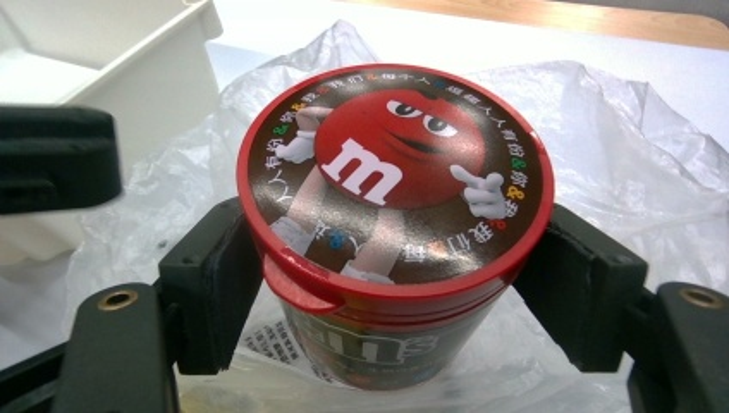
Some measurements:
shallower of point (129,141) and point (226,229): Point (226,229)
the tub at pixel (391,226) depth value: 6.8 cm
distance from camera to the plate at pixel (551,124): Plate not visible
